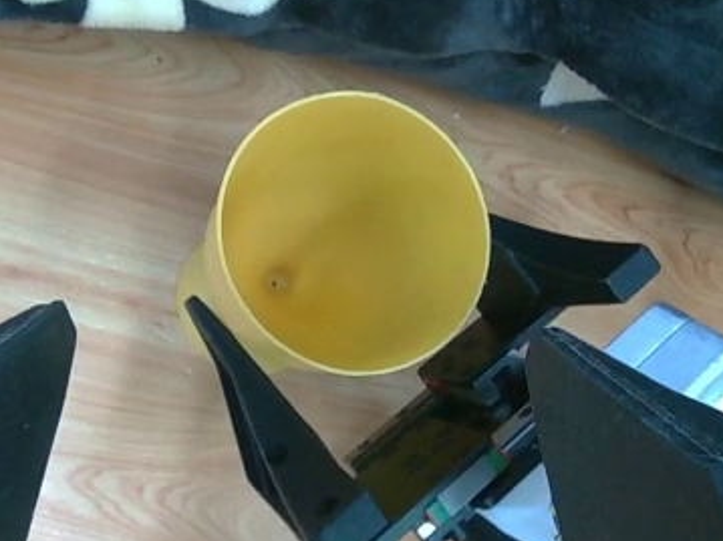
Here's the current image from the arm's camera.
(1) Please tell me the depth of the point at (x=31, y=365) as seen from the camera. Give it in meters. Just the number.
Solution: 0.126
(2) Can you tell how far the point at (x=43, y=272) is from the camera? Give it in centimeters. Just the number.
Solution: 35.6
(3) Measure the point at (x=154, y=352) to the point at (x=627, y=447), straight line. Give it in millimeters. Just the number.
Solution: 291
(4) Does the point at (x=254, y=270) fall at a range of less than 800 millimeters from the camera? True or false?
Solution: True
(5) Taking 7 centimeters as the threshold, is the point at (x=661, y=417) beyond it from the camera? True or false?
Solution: True
